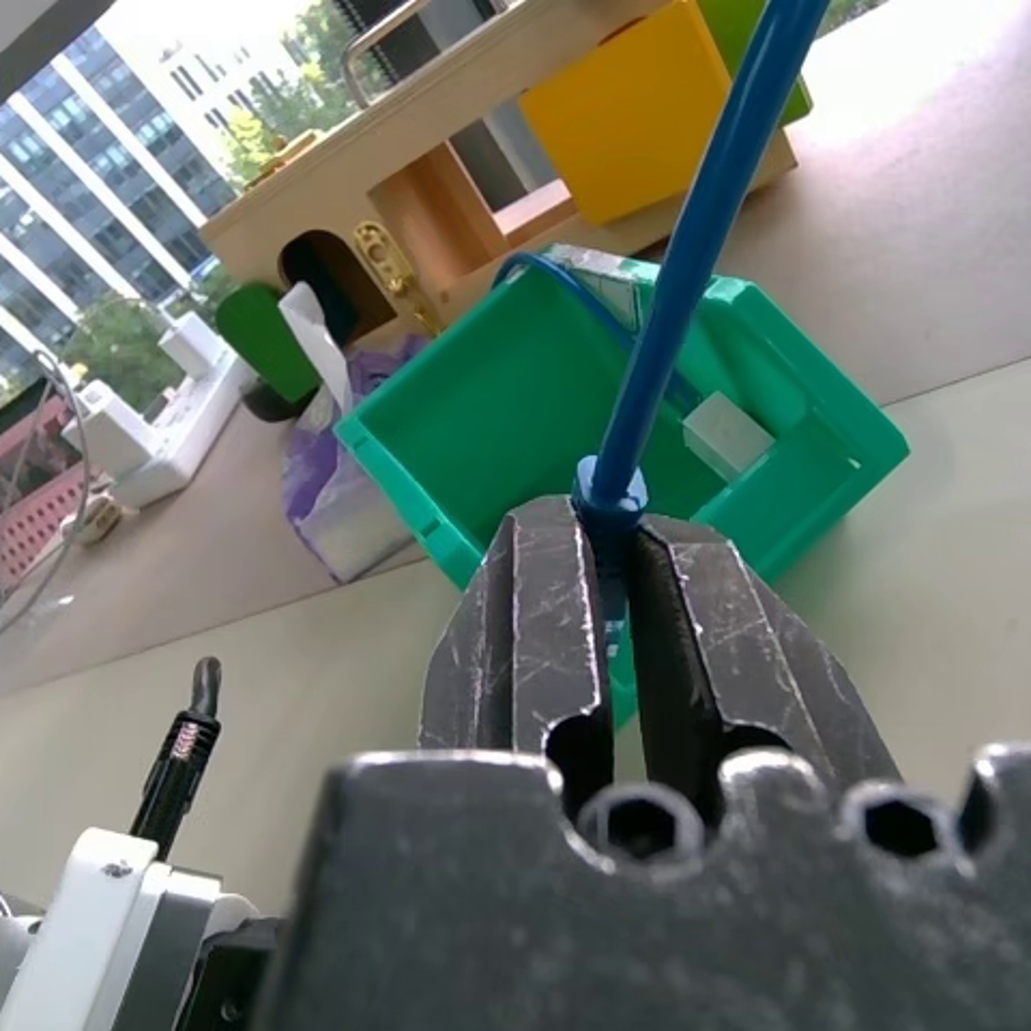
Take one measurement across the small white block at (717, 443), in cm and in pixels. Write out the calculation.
True span: about 2.2 cm
Endpoints: (702, 461), (747, 412)
Apparent span = sqrt((747 - 702)^2 + (461 - 412)^2) = 67 px
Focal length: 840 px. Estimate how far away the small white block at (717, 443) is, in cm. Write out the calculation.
Distance from the camera = focal length * true span / apparent span = 840 * 2.2 / 67 = 27.6 cm
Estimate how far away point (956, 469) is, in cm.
24.7
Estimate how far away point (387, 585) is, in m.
0.378
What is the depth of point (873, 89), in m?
0.471
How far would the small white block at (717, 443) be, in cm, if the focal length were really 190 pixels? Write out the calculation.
Distance from the camera = focal length * true span / apparent span = 190 * 2.2 / 67 = 6.2 cm
